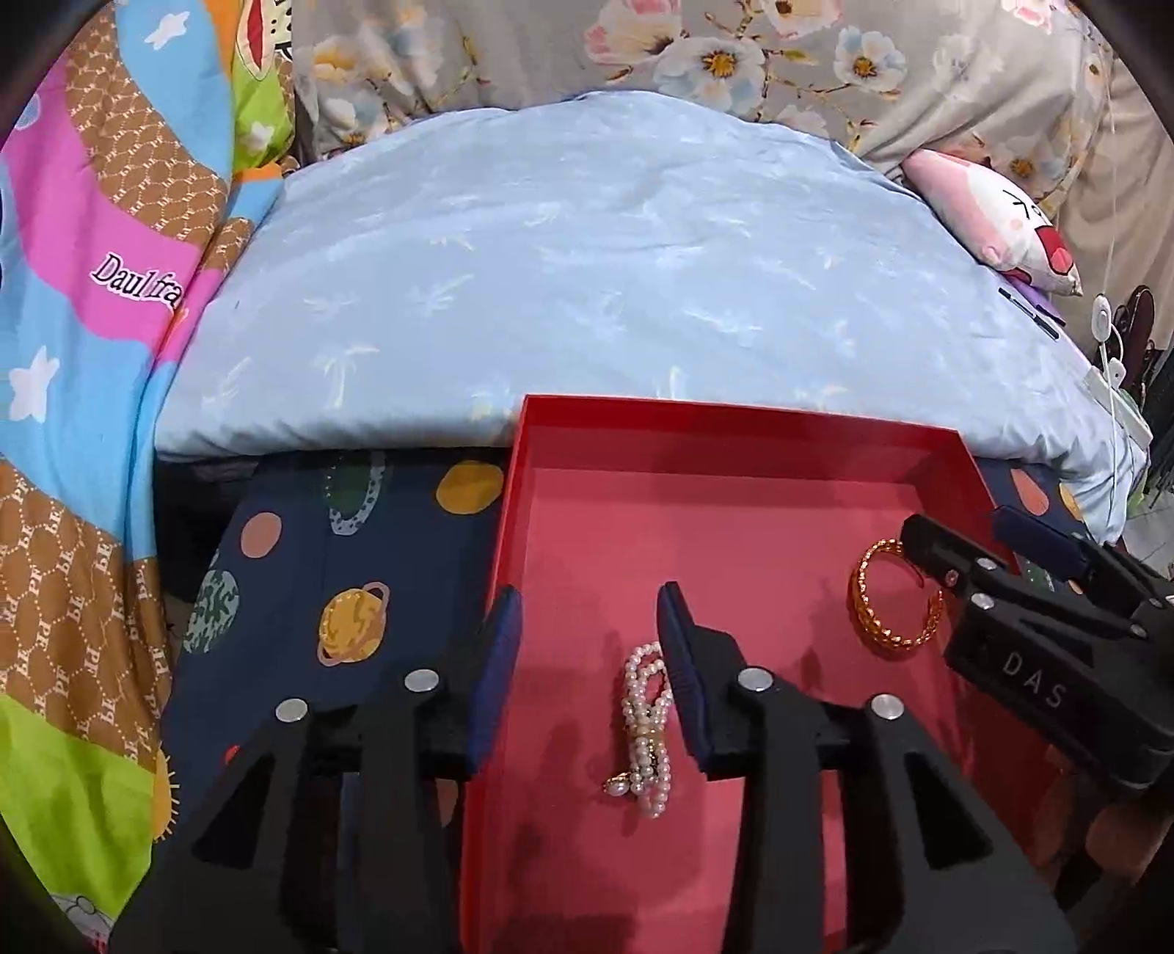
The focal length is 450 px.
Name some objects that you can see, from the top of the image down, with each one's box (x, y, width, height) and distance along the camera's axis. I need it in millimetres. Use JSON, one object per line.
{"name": "light blue blanket", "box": [156, 92, 988, 444], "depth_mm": 264}
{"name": "red box", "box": [462, 396, 587, 558], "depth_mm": 210}
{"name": "gold bangle", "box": [849, 539, 95, 114], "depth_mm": 166}
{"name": "pearl bracelet", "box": [604, 642, 69, 176], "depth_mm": 132}

